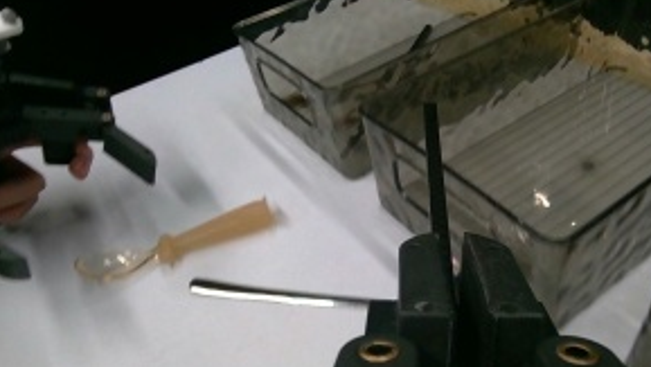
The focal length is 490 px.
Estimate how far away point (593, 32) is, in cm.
38.7
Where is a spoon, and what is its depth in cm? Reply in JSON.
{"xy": [104, 266], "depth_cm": 33.3}
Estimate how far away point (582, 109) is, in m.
0.39
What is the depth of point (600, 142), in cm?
35.5
